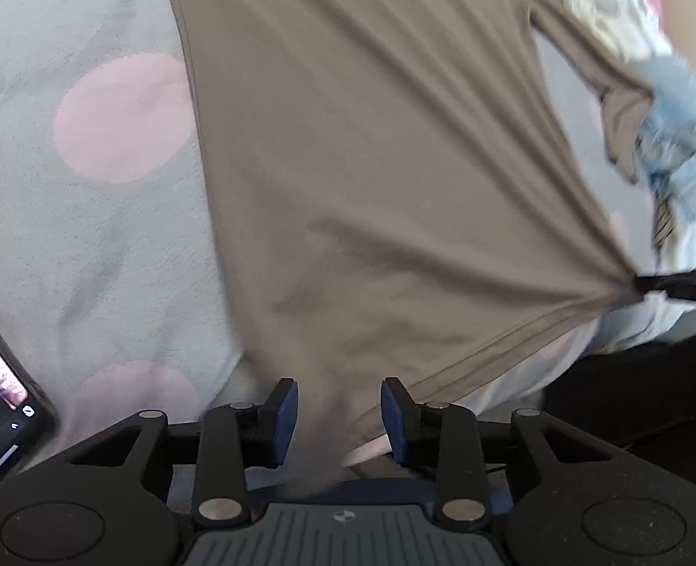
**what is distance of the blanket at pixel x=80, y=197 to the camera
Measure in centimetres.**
Around 15.2 centimeters

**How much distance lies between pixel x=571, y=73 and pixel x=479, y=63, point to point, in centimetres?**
Around 21.0 centimeters

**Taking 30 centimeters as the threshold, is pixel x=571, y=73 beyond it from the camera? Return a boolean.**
True

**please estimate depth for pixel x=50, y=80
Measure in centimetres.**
Around 14.2 centimeters

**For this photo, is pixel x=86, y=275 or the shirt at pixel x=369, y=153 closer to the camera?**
Pixel x=86, y=275

